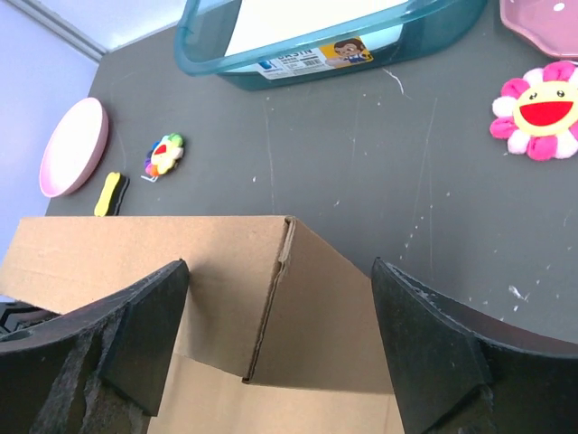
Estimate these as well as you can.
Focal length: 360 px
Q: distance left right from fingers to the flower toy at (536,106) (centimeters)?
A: 18.1 cm right.
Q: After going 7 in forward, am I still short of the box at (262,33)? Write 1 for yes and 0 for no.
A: 1
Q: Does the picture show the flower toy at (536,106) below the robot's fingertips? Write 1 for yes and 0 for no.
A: 0.
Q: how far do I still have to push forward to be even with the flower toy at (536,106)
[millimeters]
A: ~142 mm.
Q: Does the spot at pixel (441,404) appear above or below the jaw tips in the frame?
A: Below.
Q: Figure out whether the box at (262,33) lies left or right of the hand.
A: Left.
